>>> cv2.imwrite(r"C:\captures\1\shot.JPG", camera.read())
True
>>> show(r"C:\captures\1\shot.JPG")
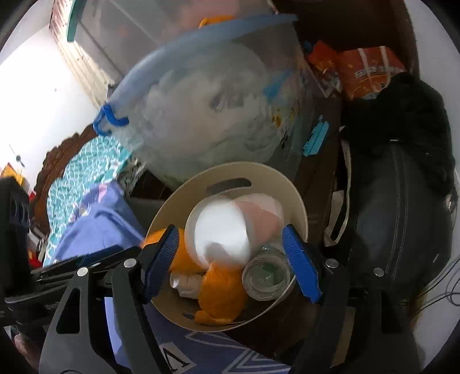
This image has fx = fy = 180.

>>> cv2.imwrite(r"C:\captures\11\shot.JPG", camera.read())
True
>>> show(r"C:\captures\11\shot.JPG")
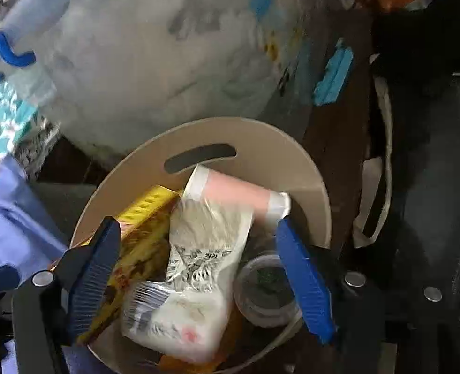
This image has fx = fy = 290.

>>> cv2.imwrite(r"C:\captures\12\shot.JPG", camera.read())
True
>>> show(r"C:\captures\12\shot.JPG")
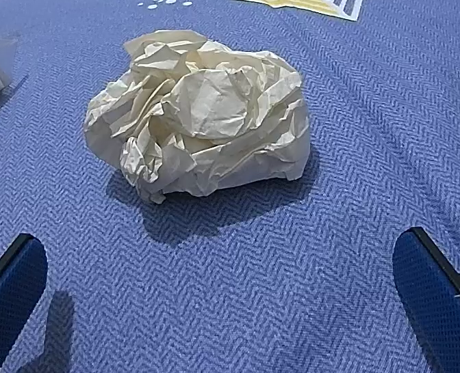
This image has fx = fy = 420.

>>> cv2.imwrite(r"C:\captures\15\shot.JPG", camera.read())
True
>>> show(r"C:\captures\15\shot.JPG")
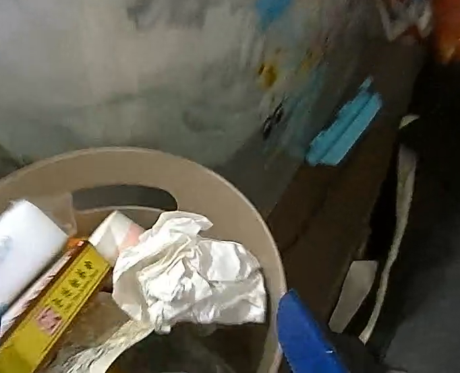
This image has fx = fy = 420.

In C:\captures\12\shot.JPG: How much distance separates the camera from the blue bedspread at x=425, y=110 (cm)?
15.6 centimeters

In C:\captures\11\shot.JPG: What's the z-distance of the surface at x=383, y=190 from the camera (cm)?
38.3 centimeters

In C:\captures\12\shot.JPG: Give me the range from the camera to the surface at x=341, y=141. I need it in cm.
15.0 centimeters

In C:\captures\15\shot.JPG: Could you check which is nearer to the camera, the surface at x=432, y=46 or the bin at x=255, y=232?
the bin at x=255, y=232

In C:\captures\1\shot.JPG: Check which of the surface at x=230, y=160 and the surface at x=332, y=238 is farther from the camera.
the surface at x=332, y=238

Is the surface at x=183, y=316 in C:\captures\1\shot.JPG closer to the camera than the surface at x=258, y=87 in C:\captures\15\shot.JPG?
yes

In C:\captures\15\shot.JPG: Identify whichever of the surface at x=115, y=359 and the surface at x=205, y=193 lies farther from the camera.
the surface at x=205, y=193

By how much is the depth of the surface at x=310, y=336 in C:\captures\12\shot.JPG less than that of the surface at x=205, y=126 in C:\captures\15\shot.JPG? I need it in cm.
17.1 centimeters

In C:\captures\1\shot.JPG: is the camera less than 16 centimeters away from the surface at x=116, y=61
no

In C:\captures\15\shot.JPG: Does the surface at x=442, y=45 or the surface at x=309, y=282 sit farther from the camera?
the surface at x=442, y=45

